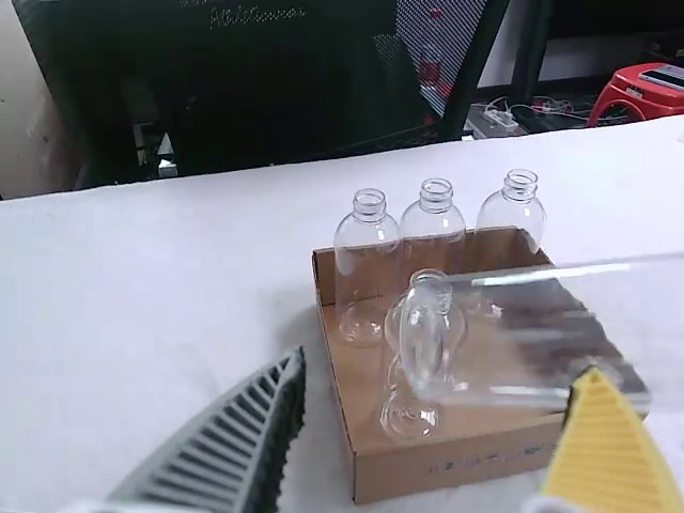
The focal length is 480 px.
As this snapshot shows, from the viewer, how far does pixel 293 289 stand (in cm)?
45.4

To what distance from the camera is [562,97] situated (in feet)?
7.157

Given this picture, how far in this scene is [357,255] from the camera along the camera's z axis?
1.200 ft

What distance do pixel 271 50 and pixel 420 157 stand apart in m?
0.246

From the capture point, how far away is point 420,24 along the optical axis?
2.259 feet

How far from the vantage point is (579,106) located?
210.0cm

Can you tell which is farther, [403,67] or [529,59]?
[529,59]

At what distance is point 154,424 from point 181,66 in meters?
0.478

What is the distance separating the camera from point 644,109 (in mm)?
1601

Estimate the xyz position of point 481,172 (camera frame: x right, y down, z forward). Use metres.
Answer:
(0.169, -0.105, 0.582)

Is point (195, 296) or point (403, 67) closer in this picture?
point (195, 296)

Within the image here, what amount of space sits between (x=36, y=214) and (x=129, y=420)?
0.358m

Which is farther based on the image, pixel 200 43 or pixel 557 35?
pixel 557 35

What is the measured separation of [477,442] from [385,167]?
1.285 feet

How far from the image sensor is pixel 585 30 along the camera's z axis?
2248 mm

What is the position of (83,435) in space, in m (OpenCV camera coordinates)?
(-0.187, 0.127, 0.352)

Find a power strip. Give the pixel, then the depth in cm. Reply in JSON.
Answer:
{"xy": [494, 117], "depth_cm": 207.2}

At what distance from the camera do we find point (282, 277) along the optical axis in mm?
468
